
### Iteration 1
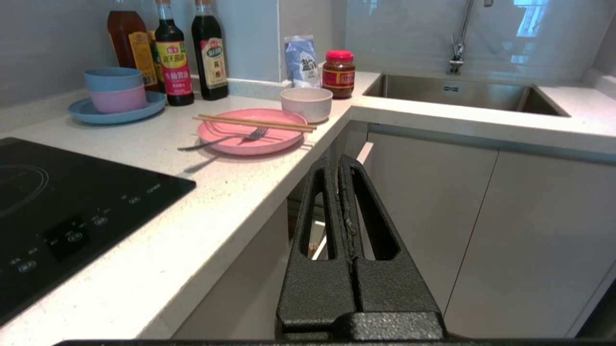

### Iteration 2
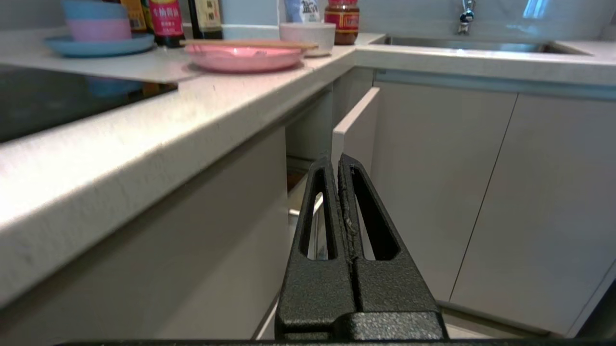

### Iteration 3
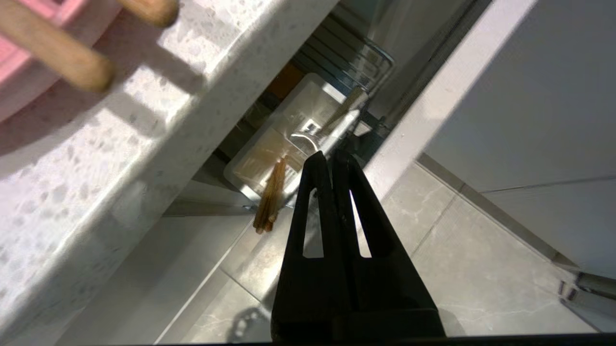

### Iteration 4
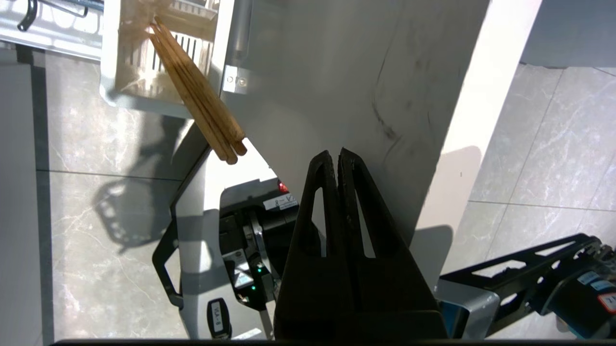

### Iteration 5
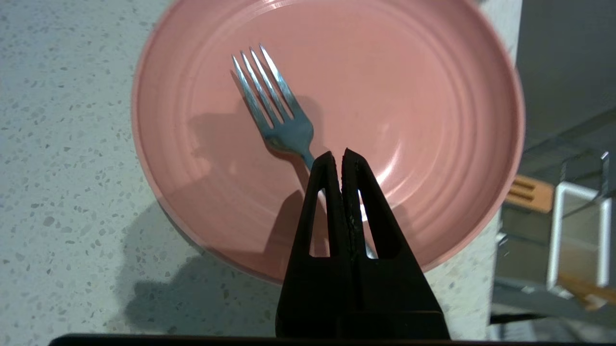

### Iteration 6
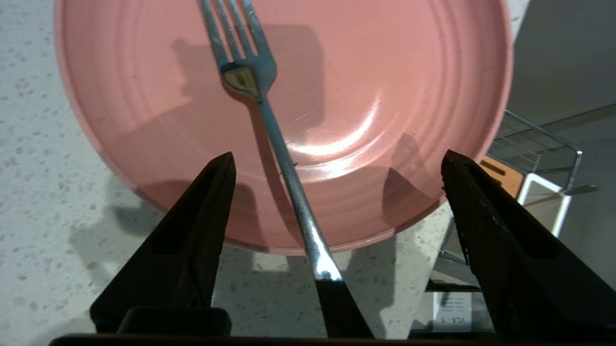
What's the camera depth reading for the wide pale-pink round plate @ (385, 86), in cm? 16.3 cm
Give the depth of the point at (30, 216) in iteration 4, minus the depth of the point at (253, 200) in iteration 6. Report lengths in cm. 50.4 cm
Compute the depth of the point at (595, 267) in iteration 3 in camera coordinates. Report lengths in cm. 78.3 cm
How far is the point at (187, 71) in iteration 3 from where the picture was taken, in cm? 12.2 cm
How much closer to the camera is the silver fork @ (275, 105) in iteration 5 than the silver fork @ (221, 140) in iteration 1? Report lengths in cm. 37.5 cm
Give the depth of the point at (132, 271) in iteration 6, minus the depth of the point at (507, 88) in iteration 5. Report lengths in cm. -9.9 cm
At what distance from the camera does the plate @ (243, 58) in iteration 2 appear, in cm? 44.8 cm
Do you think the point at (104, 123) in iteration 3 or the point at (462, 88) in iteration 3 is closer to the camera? The point at (104, 123) in iteration 3
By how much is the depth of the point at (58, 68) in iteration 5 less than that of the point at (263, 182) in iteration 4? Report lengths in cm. 47.3 cm
